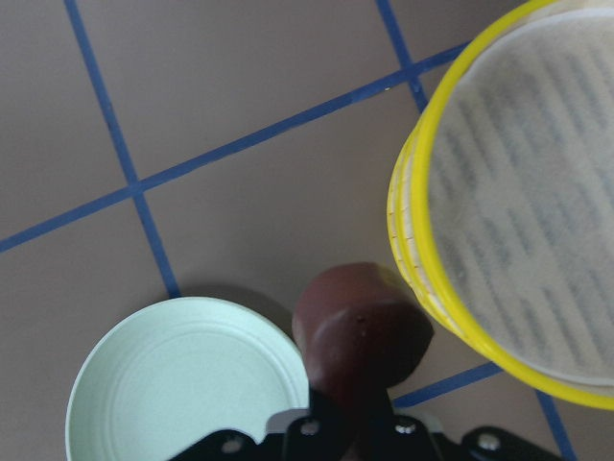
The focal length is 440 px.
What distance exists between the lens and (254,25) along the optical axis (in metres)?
0.370

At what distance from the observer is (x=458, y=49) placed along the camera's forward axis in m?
0.356

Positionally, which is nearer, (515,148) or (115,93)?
(515,148)

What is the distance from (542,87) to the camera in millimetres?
262

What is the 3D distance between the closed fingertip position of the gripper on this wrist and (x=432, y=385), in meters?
0.210

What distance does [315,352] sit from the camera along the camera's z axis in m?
0.138

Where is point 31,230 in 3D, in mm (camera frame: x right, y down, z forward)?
(-237, 0, 375)

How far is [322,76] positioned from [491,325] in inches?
9.08

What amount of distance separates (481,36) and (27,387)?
1.388 ft

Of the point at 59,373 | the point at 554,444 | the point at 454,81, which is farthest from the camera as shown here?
the point at 59,373

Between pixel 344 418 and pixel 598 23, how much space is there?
26.5cm

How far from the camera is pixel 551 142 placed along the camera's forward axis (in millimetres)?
259

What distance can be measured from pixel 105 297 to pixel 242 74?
21.7 cm

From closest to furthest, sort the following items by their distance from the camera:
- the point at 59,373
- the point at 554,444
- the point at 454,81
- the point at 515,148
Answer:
1. the point at 454,81
2. the point at 515,148
3. the point at 554,444
4. the point at 59,373

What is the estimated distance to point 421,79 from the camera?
0.357m

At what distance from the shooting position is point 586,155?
258 mm

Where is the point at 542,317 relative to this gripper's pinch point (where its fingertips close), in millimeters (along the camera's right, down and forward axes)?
(120, -9, 92)

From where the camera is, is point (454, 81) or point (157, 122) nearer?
point (454, 81)

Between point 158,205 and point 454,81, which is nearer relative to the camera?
point 454,81

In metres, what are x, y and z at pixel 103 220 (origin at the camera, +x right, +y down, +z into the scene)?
(-0.174, -0.008, 0.371)

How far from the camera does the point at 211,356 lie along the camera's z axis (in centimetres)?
35.5

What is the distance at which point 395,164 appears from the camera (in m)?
0.354

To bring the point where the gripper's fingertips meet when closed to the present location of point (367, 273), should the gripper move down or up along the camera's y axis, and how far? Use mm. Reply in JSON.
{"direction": "up", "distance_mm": 44}

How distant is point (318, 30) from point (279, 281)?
20.8cm

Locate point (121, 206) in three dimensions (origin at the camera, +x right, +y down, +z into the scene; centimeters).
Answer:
(-15.8, -1.9, 37.0)

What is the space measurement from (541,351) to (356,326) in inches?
6.69

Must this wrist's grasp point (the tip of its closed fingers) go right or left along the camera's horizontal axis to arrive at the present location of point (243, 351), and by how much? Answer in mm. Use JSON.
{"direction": "left", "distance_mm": 66}
